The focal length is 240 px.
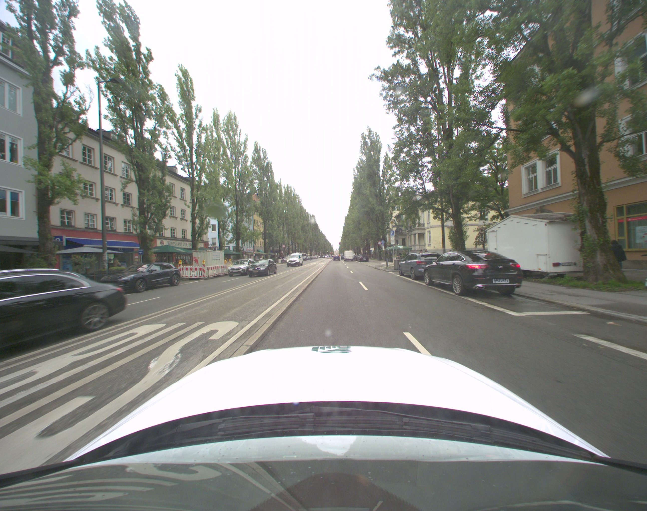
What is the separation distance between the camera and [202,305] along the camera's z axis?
24.6 feet

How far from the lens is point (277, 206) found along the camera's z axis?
2505 inches

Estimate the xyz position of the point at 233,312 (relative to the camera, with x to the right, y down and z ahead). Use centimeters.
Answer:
(-246, 149, 626)

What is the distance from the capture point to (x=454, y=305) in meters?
7.01

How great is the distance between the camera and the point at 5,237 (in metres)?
16.3

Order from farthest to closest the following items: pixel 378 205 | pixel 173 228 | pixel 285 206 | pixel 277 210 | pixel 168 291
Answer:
pixel 285 206, pixel 277 210, pixel 378 205, pixel 173 228, pixel 168 291

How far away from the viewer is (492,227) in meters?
13.7

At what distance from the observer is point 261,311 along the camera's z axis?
6232mm

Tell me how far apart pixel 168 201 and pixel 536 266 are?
26.5 meters

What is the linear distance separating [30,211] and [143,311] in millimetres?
19840

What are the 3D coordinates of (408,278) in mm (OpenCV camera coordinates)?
(4972, 1469, 14863)

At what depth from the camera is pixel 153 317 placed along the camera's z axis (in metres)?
6.19

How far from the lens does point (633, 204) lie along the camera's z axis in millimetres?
12830

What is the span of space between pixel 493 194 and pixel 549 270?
641 inches

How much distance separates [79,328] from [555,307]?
1195cm

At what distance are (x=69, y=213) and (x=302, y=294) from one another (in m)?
27.6

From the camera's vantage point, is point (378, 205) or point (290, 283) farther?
point (378, 205)

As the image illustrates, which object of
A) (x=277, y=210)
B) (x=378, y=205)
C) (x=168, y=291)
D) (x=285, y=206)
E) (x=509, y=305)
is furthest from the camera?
(x=285, y=206)

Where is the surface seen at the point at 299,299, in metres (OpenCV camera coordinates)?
(-0.98, 1.53, 8.25)

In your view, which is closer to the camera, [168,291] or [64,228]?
[168,291]

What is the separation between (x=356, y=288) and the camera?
11.1 metres

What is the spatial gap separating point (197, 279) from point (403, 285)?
685 inches

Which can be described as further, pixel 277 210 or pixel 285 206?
pixel 285 206
